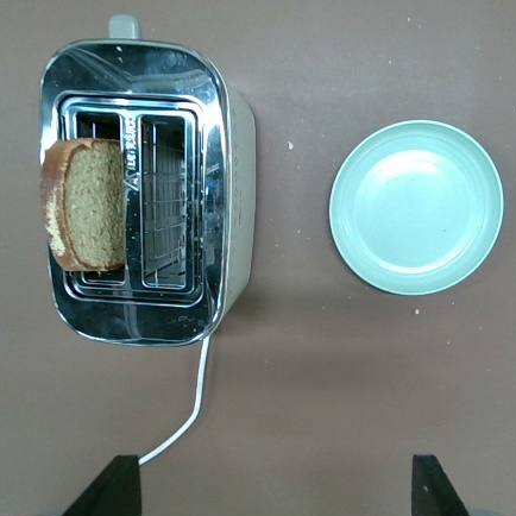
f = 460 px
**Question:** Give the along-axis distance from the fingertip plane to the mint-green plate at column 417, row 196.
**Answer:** 39 centimeters

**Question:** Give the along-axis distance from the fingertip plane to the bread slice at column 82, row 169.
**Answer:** 19 centimeters

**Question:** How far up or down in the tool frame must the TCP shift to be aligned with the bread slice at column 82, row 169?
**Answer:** 14 centimeters up

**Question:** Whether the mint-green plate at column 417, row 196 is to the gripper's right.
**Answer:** Yes

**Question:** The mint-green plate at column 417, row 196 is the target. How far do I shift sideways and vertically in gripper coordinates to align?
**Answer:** 14 centimeters right, then 14 centimeters up

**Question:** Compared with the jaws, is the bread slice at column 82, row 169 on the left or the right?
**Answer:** Left

